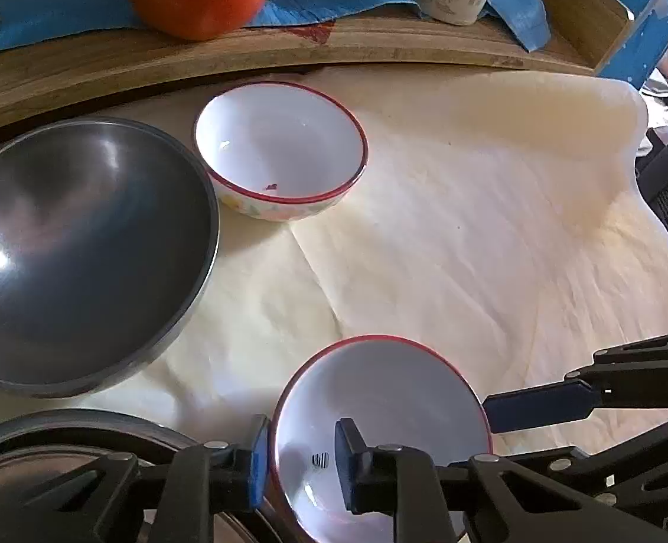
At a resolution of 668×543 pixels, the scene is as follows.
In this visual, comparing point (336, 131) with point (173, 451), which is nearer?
point (173, 451)

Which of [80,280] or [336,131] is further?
[336,131]

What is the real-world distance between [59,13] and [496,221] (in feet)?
0.94

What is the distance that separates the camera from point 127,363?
12.6cm

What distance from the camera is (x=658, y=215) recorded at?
560 mm

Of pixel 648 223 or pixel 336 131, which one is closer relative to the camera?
pixel 336 131

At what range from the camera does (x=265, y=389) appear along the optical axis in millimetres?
181

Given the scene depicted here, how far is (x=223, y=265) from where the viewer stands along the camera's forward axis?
20.6 cm

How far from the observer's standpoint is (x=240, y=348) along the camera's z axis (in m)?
0.19

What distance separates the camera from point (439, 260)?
0.793ft

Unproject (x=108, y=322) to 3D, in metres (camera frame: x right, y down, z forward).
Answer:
(-0.082, 0.017, 0.146)

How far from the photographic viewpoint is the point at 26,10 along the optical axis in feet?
0.54

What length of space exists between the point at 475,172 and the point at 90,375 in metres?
0.26

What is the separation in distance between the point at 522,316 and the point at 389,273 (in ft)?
0.28

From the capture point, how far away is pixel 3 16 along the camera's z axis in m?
0.16

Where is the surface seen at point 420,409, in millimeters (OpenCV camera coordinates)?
(35, 54, 166)

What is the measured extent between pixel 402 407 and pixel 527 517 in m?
0.10

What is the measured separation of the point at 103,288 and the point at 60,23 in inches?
5.90

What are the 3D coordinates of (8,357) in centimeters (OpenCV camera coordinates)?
(-11.5, 2.7, 12.3)

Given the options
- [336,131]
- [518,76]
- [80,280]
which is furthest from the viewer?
[518,76]

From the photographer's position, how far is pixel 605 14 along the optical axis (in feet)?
0.95

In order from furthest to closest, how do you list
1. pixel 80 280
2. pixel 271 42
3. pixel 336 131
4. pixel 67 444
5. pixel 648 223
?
pixel 648 223 → pixel 336 131 → pixel 271 42 → pixel 80 280 → pixel 67 444

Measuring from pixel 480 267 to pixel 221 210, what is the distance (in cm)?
14.8
